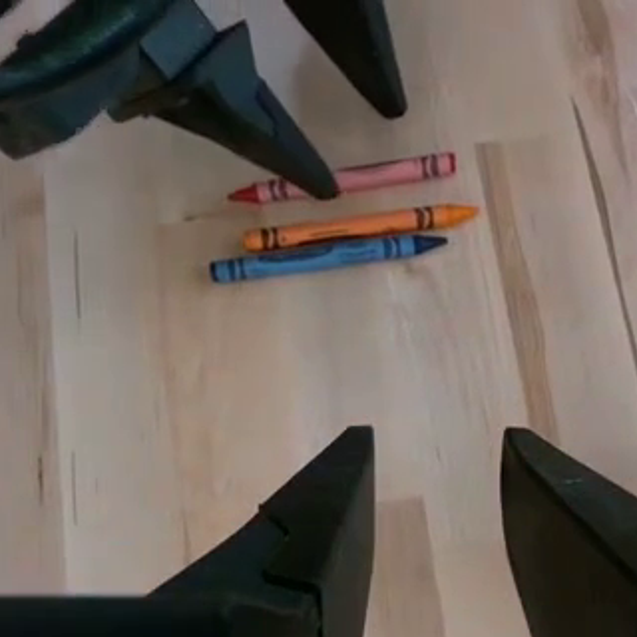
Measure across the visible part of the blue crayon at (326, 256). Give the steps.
Physical span: about 9.2 cm
Edge pixels: (210, 274), (446, 239)
Span in pixels = sqrt((446 - 210)^2 + (274 - 239)^2) = 239 px
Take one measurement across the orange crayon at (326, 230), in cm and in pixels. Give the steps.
Physical span: about 9.2 cm
Edge pixels: (243, 241), (476, 213)
Span in pixels = sqrt((476 - 243)^2 + (241 - 213)^2) = 235 px
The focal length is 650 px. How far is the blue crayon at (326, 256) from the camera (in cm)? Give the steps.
Distance = focal length * physical span / span in pixels = 650 * 9.2 / 239 = 25.0 cm
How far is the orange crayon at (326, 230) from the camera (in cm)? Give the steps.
Distance = focal length * physical span / span in pixels = 650 * 9.2 / 235 = 25.4 cm
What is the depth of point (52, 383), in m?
0.250
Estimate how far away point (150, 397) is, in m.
0.247
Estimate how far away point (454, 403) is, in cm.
24.4
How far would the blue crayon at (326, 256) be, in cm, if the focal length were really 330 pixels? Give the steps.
Distance = focal length * physical span / span in pixels = 330 * 9.2 / 239 = 12.7 cm
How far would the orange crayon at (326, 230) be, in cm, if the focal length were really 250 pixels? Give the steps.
Distance = focal length * physical span / span in pixels = 250 * 9.2 / 235 = 9.8 cm
